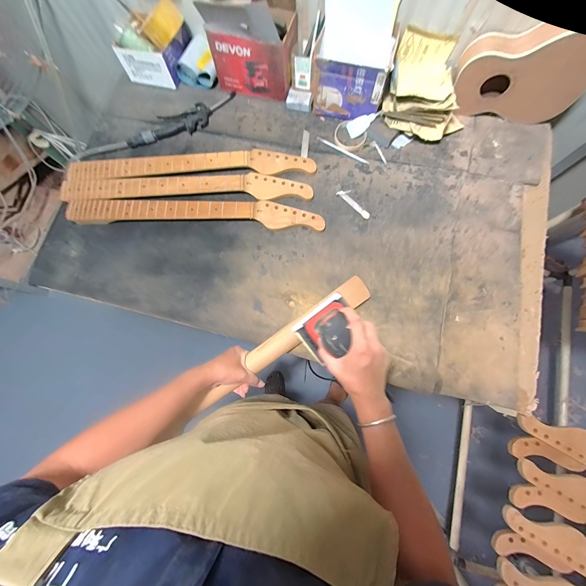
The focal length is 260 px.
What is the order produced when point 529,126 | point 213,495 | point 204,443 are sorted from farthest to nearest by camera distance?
1. point 529,126
2. point 204,443
3. point 213,495

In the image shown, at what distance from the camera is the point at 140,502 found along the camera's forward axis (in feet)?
0.60

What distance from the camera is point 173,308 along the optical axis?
2.068 feet

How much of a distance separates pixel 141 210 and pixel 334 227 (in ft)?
1.59

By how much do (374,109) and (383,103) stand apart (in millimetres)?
36

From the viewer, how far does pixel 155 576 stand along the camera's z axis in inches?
6.16

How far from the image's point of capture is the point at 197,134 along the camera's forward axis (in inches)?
28.82

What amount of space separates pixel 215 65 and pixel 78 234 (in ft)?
1.89

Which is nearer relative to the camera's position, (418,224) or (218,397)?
(218,397)

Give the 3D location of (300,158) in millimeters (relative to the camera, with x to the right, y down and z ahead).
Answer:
(21, -352, 689)

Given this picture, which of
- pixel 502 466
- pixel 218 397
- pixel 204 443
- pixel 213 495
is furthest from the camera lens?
pixel 502 466

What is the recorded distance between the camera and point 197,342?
2.49m

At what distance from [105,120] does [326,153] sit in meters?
0.65

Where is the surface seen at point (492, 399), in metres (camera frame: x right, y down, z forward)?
(0.417, 0.224, 0.553)

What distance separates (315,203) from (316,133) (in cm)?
21.1

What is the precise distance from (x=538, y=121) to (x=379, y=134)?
0.39 metres

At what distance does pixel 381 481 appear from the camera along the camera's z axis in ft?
1.22

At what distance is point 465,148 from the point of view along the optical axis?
2.233 ft

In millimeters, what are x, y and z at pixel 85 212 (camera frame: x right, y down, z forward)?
(-524, -203, 666)

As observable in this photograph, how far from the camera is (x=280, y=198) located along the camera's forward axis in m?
0.68

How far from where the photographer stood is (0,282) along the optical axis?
4.192ft

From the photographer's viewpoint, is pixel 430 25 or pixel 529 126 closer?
pixel 430 25

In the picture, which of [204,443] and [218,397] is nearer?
[204,443]
